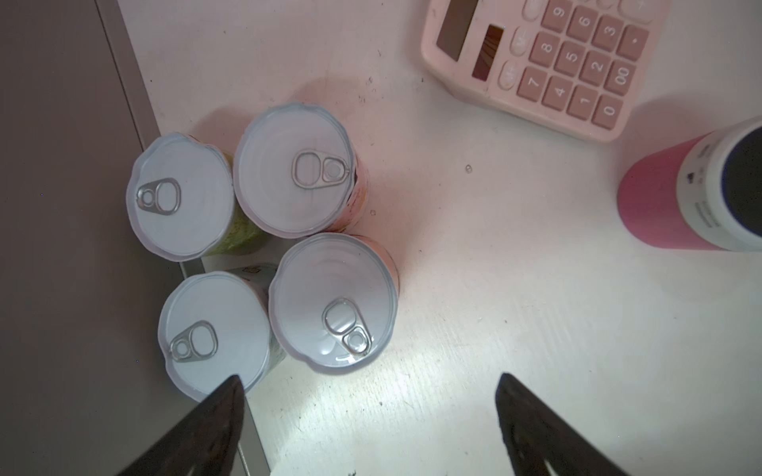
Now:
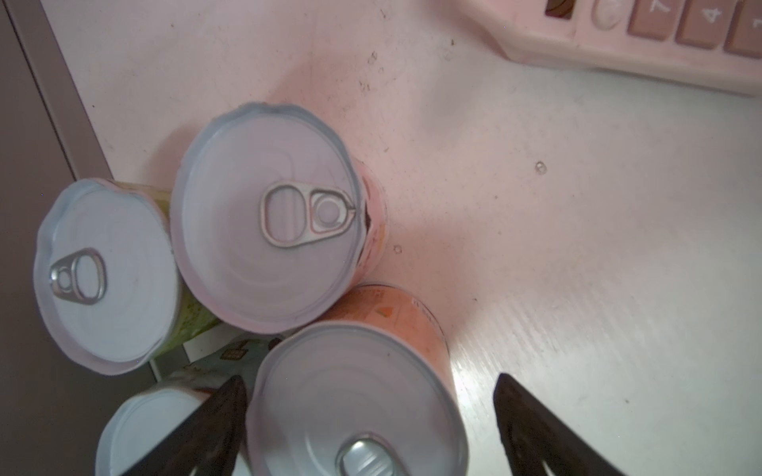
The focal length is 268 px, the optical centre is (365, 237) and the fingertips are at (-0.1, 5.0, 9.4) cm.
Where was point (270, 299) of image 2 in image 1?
[292, 218]
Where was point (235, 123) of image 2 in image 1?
[281, 112]
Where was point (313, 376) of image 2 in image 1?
[314, 263]
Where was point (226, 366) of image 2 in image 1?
[249, 272]
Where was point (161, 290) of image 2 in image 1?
[219, 209]
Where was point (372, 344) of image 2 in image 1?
[351, 247]
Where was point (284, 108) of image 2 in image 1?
[313, 108]
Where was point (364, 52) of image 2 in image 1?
[363, 76]
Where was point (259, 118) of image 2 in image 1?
[297, 111]
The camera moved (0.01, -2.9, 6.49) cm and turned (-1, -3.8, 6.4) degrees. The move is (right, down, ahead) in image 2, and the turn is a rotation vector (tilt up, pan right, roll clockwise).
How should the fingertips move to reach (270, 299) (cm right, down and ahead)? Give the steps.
In image 1: (292, 218)
Lens distortion: small
Corrected for the turn = (292, 218) rotated by (1, 3.8, -6.4) degrees = (309, 221)
Shift in y = 221 − 299 = -78 px
Pixels from centre = 221 − 237 = -16 px
Depth = (focal length × move down − pixels from centre × move ahead) ÷ shift = (268 × (-2.9) − (-16) × 6.49) ÷ (-78) = (-777.2 − (-103.84)) ÷ (-78) = -673.36 ÷ (-78) = 8.6 cm
Right of the camera = (x − centre x) × depth ÷ focal length = (270 − 365) × 8.6 ÷ 268 = -3.0 cm
Down from the camera = (y − centre y) × depth ÷ focal length = (299 − 237) × 8.6 ÷ 268 = 2.0 cm
From the fingertips = (right, down, depth) − fingertips = (-3.0, 2.0, 8.6) − (-0.1, 5.0, 9.4) = (-2.9, -3.0, -0.8) cm
If I closed now, would that point be between the fingertips? no
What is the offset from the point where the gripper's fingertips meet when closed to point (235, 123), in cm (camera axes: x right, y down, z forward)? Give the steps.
In image 1: (281, 112)
Lens distortion: small
Corrected for the turn = (281, 112) rotated by (1, 3.8, -6.4) degrees = (286, 118)
Shift in x = 286 − 235 = 51 px
Pixels from centre = 286 − 365 = -79 px
Depth = (focal length × move right − pixels from centre × move ahead) ÷ shift = (268 × 0.01 − (-79) × 6.49) ÷ 51 = (2.68 − (-512.71)) ÷ 51 = 515.39 ÷ 51 = 10.1 cm
Right of the camera ≈ -4.9 cm
Down from the camera ≈ -4.0 cm
From the fingertips = (right, down, depth) − fingertips = (-4.9, -4.0, 10.1) − (-0.1, 5.0, 9.4) = (-4.8, -9.0, 0.7) cm
If I closed now, would that point be between the fingertips? no
